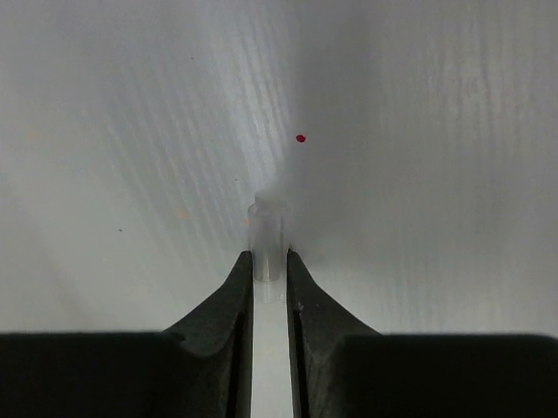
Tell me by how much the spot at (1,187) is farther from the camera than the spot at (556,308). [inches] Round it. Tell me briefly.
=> Just about 1in.
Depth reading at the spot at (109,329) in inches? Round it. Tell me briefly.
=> Estimated at 8in.
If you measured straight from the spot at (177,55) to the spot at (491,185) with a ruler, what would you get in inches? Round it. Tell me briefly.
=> I'd say 4in.
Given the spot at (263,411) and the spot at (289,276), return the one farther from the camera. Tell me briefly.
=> Farther: the spot at (263,411)
